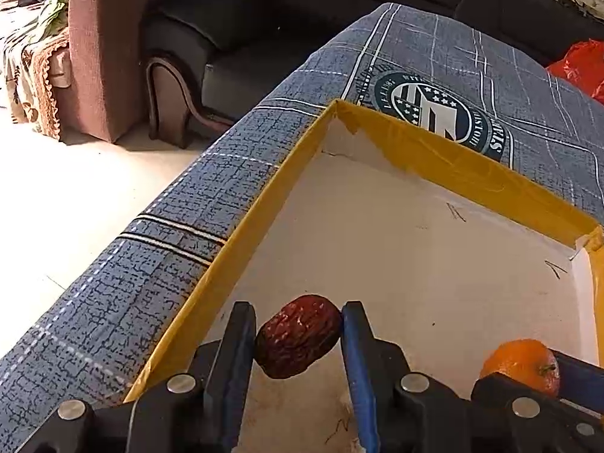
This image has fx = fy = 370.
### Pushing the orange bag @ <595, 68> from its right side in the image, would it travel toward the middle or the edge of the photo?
The middle

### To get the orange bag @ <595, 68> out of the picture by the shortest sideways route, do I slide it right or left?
Right

